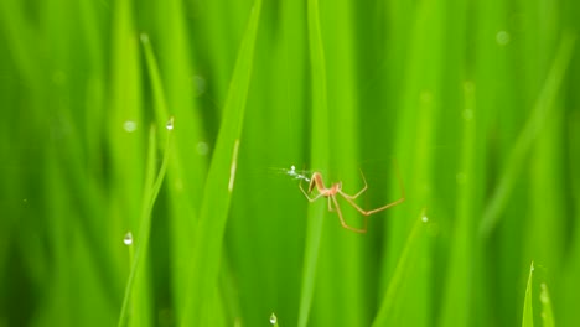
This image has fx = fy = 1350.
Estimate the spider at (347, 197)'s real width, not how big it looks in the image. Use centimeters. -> approx. 1.5 centimeters
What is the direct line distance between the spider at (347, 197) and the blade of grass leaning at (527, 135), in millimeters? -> approx. 55 millimeters
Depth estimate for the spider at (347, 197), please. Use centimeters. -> approx. 36.6 centimeters
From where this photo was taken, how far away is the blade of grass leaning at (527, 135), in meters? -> approx. 0.378 meters
